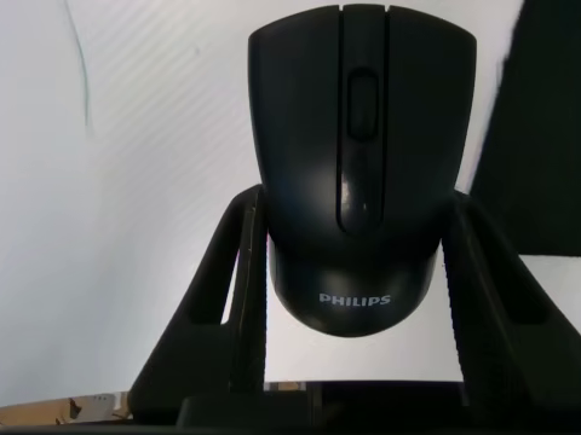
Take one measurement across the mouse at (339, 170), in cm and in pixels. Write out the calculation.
Real size ≈ 5.3 cm
Edge pixels: (259, 170), (458, 170)
Size in the image = 458 - 259 = 199 px
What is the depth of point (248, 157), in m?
0.21
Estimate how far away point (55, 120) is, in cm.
19.6
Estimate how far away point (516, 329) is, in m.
0.08
